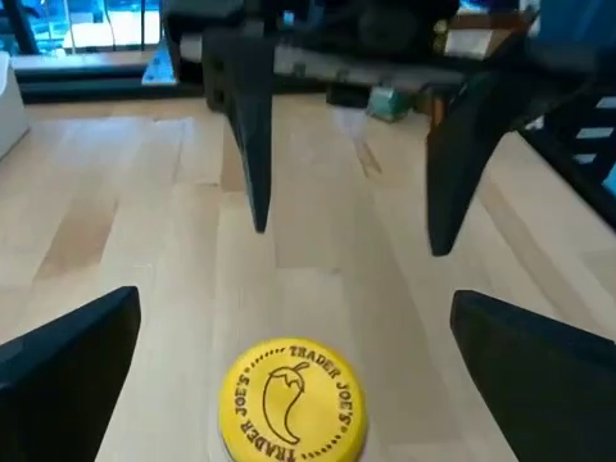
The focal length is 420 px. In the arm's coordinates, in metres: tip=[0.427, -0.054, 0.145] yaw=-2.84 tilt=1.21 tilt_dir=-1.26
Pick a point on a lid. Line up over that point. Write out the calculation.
Lid: pixel (290, 399)
Spot straight below the gripper: (282, 387)
Gap right in the picture: about 0.002 m
Gap up in the picture: about -0.004 m
Picture right, in the arm's axes = (cos(yaw), sin(yaw)) = (cos(-2.84), sin(-2.84)) = (-0.955, -0.297)
Picture up, in the arm's axes = (-sin(yaw), cos(yaw)) = (0.297, -0.955)
Move = gap right * picture right + gap up * picture up = 0.002 * (-0.955, -0.297) + (-0.004) * (0.297, -0.955) = (-0.003, 0.003) m
Target = tip + move = (0.427, -0.054) + (-0.003, 0.003) = (0.424, -0.051) m
Distance to move = sqrt((-0.003)^2 + 0.003^2) = 0.004 m
Lined up before moving (within 0.02 m)? 0.004 < 0.02, so yes
